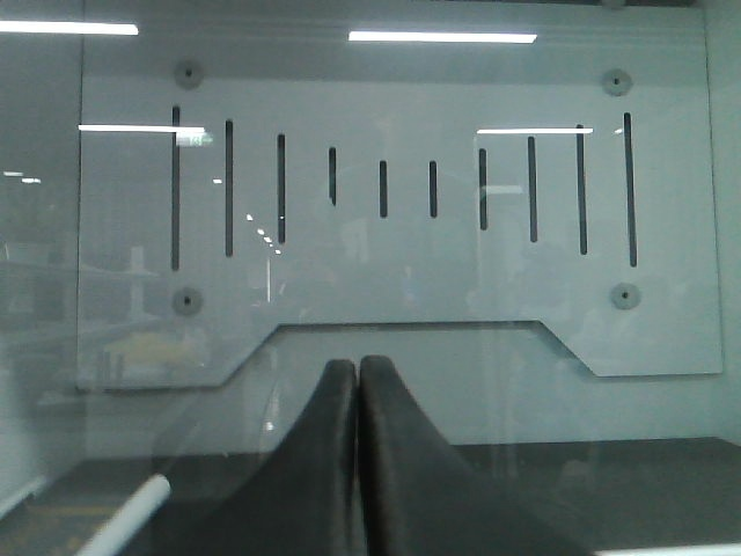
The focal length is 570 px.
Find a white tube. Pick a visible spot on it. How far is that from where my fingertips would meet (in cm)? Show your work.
Where the fingertips would meet: pixel (357, 394), depth ≈ 12.0 cm
White tube: pixel (122, 522), depth ≈ 69.0 cm
Ahead = object depth − fingertip depth = 69.0 − 12.0 = 57.0 cm
Right of the fingertips ≈ -28.1 cm
Down from the fingertips ≈ 29.5 cm
Total distance = √(ahead² + right² + down²) = √(57.0² + (-28.1)² + 29.5²) = 70.1 cm
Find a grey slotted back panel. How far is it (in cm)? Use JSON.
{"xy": [382, 232], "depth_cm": 110.5}
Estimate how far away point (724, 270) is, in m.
1.138
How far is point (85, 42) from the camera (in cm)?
109.7
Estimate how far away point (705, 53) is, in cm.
118.5
